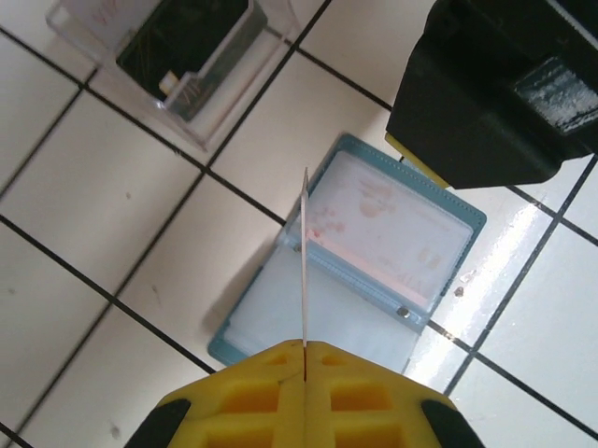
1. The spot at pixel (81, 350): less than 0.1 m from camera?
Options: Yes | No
No
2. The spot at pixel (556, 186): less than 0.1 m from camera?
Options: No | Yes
No
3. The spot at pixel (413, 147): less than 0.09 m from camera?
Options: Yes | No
No
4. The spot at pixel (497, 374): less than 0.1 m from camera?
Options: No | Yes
No
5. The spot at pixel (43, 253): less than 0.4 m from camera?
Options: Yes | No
Yes
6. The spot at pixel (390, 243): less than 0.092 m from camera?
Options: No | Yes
No
